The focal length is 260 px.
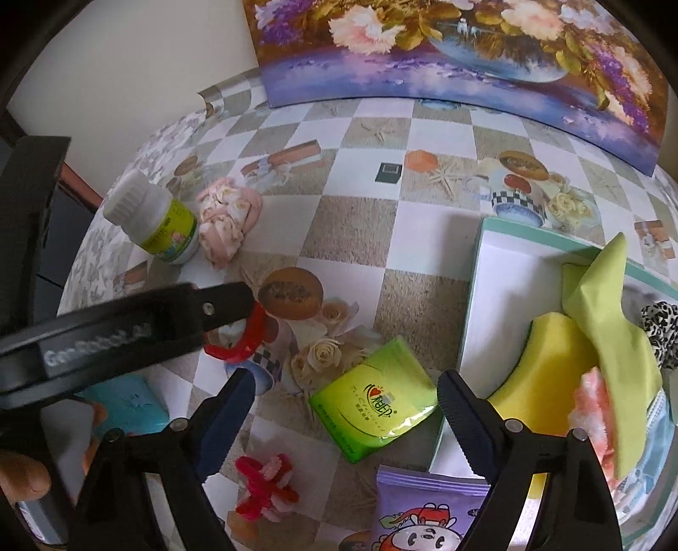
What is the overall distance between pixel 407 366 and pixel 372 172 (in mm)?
163

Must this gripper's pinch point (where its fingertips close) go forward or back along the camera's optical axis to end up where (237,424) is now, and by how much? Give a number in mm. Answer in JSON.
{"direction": "back", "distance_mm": 43}

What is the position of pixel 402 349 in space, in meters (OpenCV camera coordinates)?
(0.031, 0.027, 0.133)

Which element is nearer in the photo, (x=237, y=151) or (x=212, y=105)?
(x=237, y=151)

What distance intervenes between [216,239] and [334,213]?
3.84 inches

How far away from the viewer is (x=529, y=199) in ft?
0.540

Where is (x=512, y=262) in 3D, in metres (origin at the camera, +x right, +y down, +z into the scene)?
(0.117, -0.025, 0.151)

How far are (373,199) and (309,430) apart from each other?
0.575 ft

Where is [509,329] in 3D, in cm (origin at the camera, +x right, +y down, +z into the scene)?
(10.5, 1.9, 13.9)

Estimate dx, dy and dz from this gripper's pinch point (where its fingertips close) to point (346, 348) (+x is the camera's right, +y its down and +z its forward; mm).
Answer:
(1, -5, 34)

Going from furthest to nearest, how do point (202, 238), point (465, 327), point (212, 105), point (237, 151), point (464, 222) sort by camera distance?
point (212, 105), point (237, 151), point (202, 238), point (464, 222), point (465, 327)

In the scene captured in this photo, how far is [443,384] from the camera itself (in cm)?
10.3

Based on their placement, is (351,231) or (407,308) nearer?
(407,308)

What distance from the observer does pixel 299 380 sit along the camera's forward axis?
0.535ft

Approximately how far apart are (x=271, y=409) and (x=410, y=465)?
0.098m

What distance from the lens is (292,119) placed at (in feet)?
0.879

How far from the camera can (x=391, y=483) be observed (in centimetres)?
9.8

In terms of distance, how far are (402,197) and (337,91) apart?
20.1 cm

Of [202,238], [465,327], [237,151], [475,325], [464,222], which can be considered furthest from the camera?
[237,151]

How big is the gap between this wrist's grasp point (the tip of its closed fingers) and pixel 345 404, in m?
0.020

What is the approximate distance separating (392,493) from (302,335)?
114mm

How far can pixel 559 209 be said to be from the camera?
0.155 metres

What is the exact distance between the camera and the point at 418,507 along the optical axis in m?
0.086

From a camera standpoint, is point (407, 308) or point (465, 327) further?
point (407, 308)

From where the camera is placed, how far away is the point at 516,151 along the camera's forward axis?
182 mm

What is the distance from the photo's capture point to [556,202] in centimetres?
15.7

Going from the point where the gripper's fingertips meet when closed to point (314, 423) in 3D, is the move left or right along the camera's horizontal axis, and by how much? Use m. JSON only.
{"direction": "left", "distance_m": 0.020}
